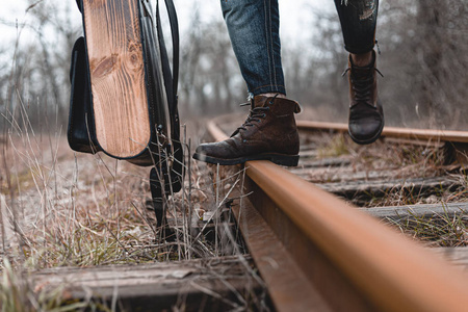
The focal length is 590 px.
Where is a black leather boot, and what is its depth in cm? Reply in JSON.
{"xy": [364, 103], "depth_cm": 194.0}
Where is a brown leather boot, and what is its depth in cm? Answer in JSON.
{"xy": [259, 136], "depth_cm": 150.0}
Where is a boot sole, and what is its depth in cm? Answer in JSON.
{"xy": [254, 157], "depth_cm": 151.4}
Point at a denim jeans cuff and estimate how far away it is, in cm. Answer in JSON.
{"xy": [268, 89], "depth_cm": 154.5}
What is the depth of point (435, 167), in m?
1.984
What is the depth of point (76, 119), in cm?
144.3
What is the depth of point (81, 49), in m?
1.428
